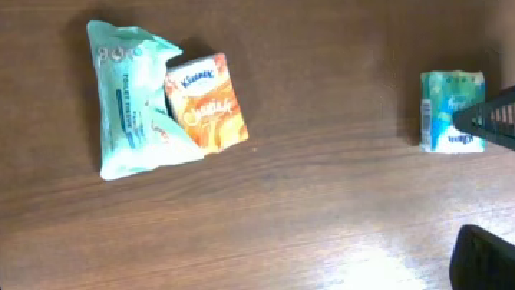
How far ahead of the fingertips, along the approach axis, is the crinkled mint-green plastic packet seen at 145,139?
approx. 23.1 cm

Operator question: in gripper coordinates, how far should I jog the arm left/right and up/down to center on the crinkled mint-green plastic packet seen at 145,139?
left: 6.1 cm and down: 11.9 cm

